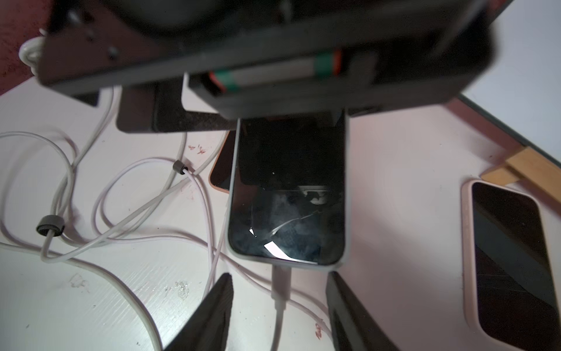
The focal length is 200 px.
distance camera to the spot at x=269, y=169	12.3 cm.
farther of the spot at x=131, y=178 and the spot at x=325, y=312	The spot at x=131, y=178.
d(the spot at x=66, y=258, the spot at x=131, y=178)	10.0 cm.
